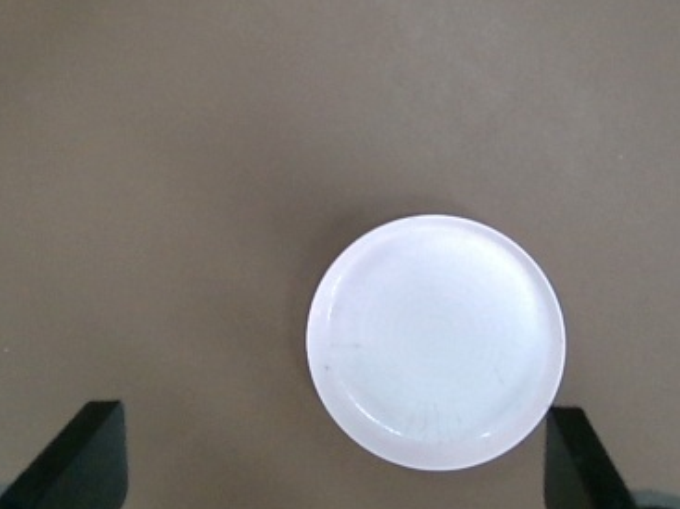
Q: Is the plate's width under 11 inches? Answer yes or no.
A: Yes
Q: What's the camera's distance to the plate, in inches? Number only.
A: 20.6
